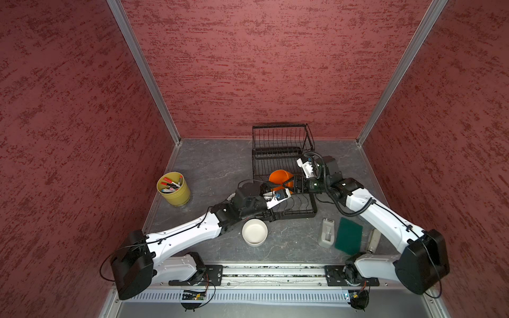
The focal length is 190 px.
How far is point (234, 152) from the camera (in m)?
1.178
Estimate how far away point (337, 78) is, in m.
0.952
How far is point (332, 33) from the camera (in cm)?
79.7
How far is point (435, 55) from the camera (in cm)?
74.9
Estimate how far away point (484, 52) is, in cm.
58.5
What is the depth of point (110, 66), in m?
0.718
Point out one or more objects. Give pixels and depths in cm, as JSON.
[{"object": "green sponge pad", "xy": [349, 237], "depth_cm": 85.2}]
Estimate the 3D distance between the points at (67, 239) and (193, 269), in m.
0.375
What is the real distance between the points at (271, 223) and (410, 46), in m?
0.994
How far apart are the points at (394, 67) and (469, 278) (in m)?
0.876
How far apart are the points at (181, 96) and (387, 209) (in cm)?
104.1
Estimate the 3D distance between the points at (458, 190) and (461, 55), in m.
0.459
